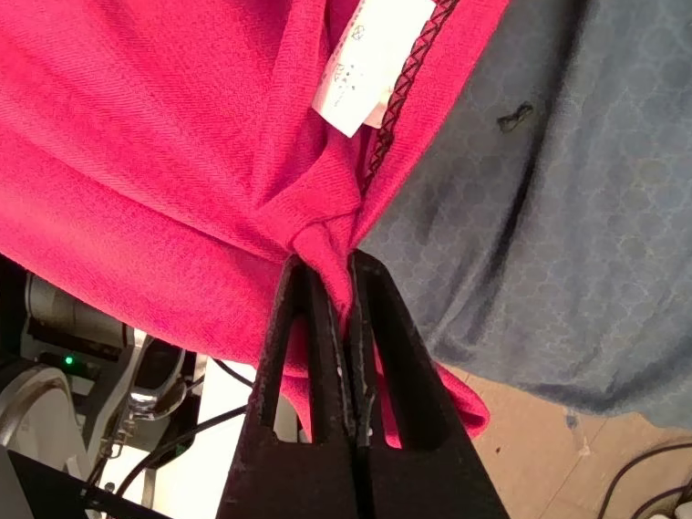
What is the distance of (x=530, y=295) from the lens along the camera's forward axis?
0.629 ft

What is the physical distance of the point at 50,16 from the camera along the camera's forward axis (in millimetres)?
127

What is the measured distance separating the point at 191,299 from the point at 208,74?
5.4 centimetres

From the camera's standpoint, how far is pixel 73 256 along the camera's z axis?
152 millimetres

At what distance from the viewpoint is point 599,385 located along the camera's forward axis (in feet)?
0.72

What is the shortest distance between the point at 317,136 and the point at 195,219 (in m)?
0.04

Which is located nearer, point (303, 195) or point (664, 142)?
point (303, 195)

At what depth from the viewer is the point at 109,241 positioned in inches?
5.72

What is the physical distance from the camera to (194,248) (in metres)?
0.14

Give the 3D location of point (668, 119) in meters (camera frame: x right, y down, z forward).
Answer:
(0.078, -0.034, 0.154)

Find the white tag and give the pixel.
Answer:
(370, 56)

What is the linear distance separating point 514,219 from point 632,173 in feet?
0.10

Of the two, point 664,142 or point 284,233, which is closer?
point 284,233

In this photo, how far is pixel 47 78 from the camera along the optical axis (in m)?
0.14

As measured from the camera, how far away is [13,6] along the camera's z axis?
0.427 ft

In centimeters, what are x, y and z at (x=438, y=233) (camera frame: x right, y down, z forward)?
(2.7, -0.8, 18.4)

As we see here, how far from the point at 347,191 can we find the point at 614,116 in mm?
78
